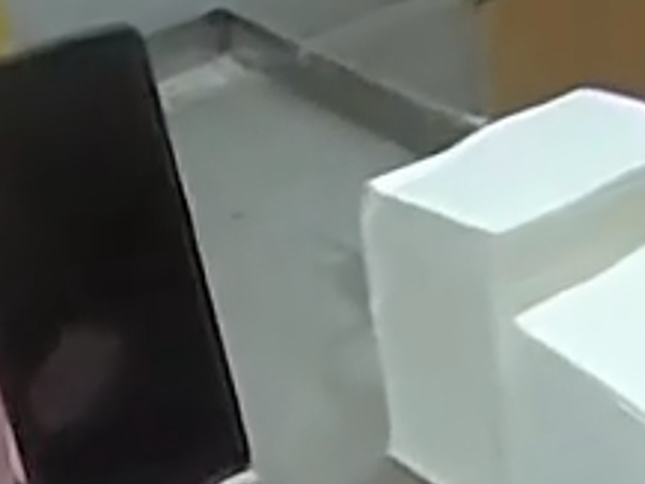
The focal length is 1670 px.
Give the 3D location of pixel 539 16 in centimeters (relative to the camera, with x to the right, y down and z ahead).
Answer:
(9.1, -9.5, 69.8)

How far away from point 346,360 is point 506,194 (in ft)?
0.561

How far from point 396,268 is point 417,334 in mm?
23

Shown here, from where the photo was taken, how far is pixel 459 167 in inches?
22.16

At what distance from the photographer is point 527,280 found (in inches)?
20.30

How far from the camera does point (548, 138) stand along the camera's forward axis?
1.862 ft

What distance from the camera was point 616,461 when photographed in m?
0.486

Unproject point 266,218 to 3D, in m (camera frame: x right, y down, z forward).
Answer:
(-0.027, -0.011, 0.800)

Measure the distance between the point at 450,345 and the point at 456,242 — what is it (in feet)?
0.132

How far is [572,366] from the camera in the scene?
49.1cm

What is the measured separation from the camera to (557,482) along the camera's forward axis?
51.9 centimetres

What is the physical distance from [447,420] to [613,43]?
19.0cm

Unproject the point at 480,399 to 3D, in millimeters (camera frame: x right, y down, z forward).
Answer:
(51, 51, 546)

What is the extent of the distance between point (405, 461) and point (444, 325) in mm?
71

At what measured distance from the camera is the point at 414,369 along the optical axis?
574 mm

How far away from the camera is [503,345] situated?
1.719ft

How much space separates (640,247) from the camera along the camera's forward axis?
532 mm
